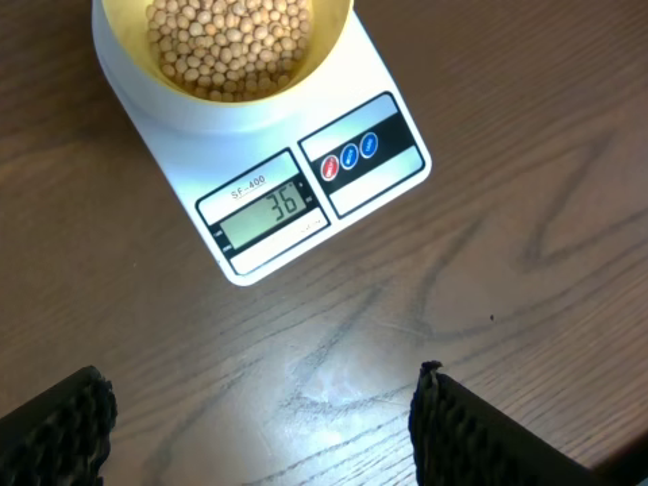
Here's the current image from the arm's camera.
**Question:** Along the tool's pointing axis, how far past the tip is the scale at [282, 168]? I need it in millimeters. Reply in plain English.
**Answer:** Along the tool axis, the scale at [282, 168] sits beyond the tool tip by 190 millimeters.

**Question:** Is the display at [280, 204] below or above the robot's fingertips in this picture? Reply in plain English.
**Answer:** The display at [280, 204] appears above the robot's fingertips in the picture.

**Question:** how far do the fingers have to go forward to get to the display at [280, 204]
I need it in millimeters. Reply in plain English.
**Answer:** To be level with the display at [280, 204], the gripper must still advance 184 millimeters.

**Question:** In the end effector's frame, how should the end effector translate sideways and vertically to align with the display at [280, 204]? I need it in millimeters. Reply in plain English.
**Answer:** To center the display at [280, 204] on the tool axis, the gripper moves 9 millimeters to the right and 26 millimeters down.

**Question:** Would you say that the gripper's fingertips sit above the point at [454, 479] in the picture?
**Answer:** Yes.

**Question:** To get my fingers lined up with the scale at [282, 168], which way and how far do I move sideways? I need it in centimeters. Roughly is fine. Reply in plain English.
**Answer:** The left/right displacement of the scale at [282, 168] relative to the tool tip is 1 centimeter to the right.

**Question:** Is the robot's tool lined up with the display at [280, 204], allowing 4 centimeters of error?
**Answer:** Yes.

